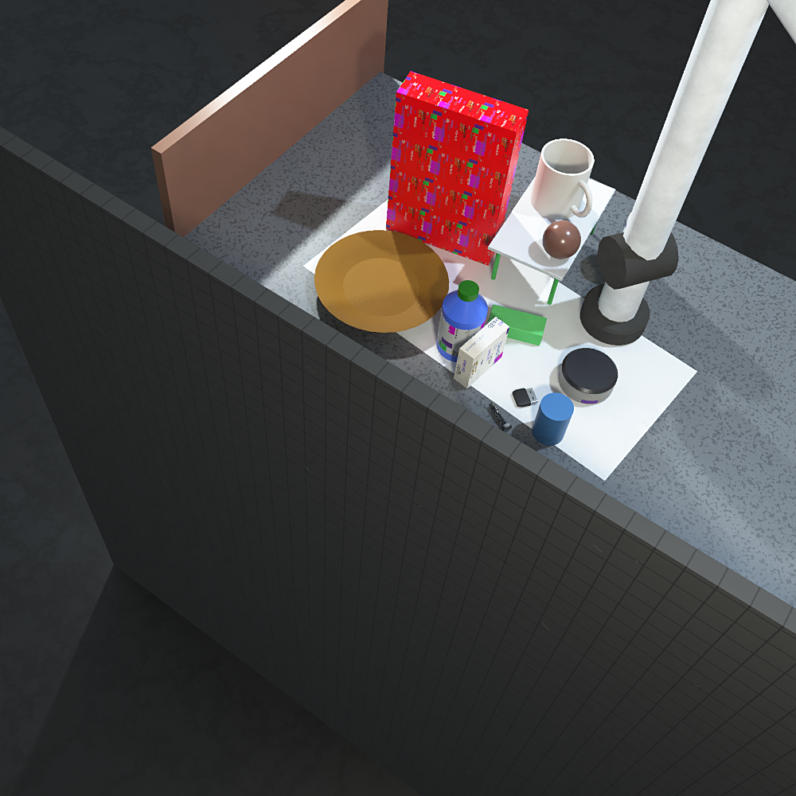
What's the 3D distance the point at (364, 278) to the bolt at (501, 419) (m)?
0.33 metres.

Can you measure the cylinder at (552, 419) to the box at (452, 165) (m)?
0.42 metres.

The point at (712, 35) is how far from the bottle at (460, 318) (m)?
0.50 metres.

Straight-line distance, the point at (569, 213) to the point at (378, 309) (m)?
0.34 metres.

